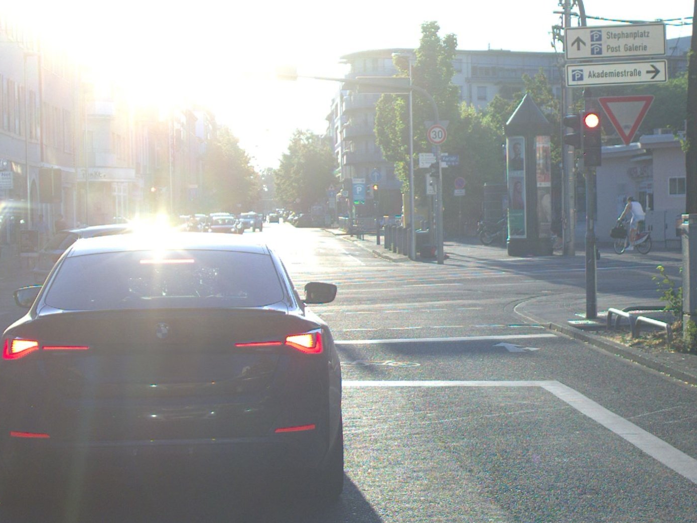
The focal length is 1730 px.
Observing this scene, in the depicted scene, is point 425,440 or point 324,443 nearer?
point 324,443

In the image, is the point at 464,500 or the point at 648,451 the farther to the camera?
the point at 648,451

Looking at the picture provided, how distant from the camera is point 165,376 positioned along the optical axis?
28.0 ft

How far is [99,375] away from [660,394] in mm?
7953

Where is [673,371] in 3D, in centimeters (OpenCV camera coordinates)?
(332, 112, 1755)

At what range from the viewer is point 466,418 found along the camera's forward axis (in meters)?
13.3

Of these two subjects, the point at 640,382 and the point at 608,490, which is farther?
the point at 640,382

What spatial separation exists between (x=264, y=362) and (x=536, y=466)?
2.91m

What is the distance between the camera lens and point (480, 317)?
87.3 ft

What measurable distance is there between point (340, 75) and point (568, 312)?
2587cm

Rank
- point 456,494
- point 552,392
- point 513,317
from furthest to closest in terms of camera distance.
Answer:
point 513,317 → point 552,392 → point 456,494

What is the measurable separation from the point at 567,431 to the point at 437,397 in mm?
2438

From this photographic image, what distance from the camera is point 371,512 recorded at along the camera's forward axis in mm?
9049

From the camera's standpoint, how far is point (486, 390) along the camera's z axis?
615 inches

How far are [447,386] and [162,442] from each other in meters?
7.71

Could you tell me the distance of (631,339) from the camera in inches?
837

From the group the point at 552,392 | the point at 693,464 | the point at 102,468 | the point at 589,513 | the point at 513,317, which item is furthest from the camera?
the point at 513,317

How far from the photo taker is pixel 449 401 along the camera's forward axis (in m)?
14.6

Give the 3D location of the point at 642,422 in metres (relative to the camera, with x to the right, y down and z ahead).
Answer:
(2.24, 1.22, 13.10)

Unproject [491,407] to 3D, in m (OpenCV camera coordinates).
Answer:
(1.17, 1.19, 14.12)

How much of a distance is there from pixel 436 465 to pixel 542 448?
118 cm

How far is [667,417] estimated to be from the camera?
1350 centimetres

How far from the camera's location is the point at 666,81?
2531 cm
